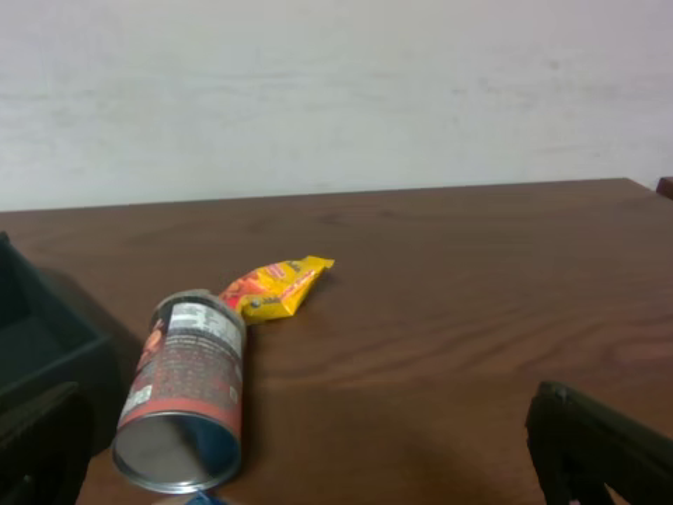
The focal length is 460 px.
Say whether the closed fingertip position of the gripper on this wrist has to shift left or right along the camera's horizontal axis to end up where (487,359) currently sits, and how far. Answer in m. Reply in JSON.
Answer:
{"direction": "right", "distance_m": 0.120}

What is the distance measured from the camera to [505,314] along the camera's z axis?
1.312 feet

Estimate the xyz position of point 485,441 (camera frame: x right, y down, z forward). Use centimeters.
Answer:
(9.2, 11.8, 29.0)

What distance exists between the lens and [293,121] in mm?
555

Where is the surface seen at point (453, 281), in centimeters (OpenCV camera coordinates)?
(11.0, 2.7, 44.3)

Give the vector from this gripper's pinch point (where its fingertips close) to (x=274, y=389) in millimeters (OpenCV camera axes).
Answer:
(-37, 62, 224)

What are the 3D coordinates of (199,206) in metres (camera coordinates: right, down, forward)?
(-0.176, -0.058, 0.572)

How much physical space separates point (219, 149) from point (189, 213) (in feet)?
0.290

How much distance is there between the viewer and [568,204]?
59.9 centimetres

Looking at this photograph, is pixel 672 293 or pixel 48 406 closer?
pixel 48 406

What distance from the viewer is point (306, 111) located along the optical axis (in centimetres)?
55.2

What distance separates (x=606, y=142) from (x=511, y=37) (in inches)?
8.25

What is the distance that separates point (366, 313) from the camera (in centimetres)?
39.6

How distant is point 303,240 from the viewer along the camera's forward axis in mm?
505

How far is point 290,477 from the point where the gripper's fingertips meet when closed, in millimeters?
194

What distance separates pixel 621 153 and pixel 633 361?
0.400 metres

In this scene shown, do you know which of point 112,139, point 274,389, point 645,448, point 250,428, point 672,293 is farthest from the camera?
point 112,139

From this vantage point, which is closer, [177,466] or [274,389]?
[177,466]

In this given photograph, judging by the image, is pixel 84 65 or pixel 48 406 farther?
pixel 84 65

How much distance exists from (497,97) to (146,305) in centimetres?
47.7

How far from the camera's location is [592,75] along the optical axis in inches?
22.99

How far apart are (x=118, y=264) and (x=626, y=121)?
0.655 meters

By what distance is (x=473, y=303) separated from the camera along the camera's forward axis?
0.413 meters

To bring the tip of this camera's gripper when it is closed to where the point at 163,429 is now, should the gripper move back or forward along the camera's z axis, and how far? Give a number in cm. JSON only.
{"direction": "forward", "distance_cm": 12.5}

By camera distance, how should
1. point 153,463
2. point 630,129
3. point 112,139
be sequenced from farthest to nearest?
point 630,129, point 112,139, point 153,463

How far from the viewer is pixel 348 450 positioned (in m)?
0.279
